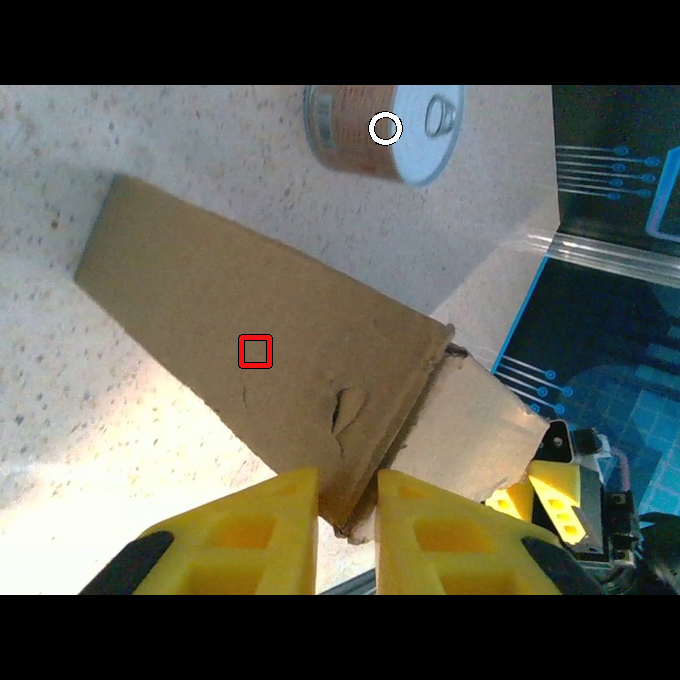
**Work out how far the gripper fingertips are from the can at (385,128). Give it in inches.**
7.2 inches.

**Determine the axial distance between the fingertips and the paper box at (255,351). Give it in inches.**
Around 1.2 inches to go.

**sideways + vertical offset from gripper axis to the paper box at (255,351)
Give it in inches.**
Needs 1.0 inches left and 0.8 inches up to point at the paper box at (255,351).

